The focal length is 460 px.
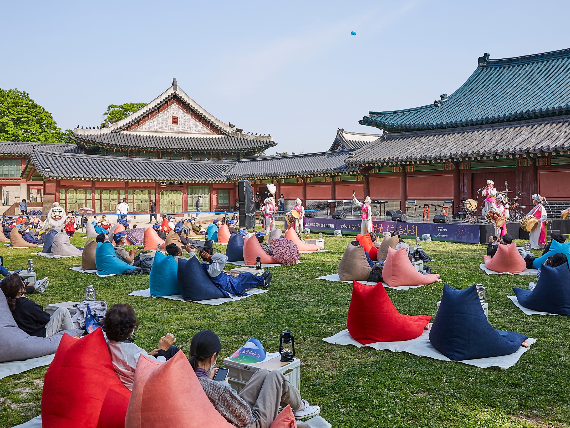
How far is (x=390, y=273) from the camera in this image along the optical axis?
802 centimetres

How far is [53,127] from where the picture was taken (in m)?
44.1

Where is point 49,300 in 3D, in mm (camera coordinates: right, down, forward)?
(-3747, 1379, 7453)

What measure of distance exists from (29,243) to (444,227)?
13954 millimetres

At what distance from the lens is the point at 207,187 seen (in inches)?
1214

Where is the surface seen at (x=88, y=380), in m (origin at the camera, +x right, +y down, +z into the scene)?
(-1.30, 1.09, 3.10)

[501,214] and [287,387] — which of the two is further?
[501,214]

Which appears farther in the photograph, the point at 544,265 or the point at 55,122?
the point at 55,122

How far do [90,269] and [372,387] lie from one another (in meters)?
7.93

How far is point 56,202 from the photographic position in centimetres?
2136

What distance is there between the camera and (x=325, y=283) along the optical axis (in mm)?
8490

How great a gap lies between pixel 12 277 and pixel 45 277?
4.39 metres

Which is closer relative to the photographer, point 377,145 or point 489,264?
point 489,264

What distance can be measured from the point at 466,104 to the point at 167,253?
63.4 feet

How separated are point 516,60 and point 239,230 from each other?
1770cm

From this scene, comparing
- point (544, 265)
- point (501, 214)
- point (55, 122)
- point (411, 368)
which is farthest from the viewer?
point (55, 122)

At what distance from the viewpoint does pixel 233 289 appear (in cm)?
750

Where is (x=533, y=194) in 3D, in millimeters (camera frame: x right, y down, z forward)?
(9548, -762, 17637)

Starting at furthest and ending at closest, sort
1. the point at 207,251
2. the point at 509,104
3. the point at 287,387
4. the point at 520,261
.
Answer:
the point at 509,104 → the point at 520,261 → the point at 207,251 → the point at 287,387

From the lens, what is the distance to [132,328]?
3.33 metres

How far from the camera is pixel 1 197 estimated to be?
118ft

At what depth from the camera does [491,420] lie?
11.3ft

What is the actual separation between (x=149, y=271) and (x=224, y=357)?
530 centimetres
